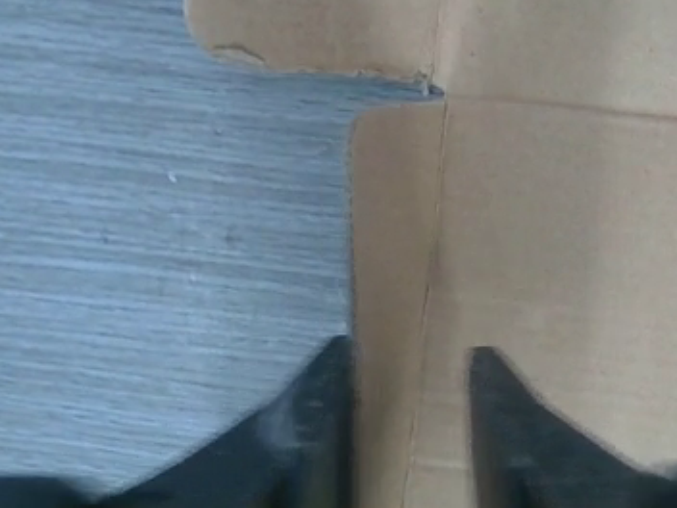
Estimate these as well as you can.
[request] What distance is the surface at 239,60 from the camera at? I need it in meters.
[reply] 0.172m
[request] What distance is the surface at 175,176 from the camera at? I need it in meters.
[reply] 0.185m
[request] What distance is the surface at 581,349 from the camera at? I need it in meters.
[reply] 0.171m
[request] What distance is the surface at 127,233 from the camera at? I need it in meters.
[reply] 0.193m
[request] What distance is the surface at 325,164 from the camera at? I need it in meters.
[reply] 0.178m
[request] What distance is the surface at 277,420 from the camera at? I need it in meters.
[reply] 0.101m
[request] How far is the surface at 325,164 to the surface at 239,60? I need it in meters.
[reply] 0.030m
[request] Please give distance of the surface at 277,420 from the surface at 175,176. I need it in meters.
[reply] 0.098m
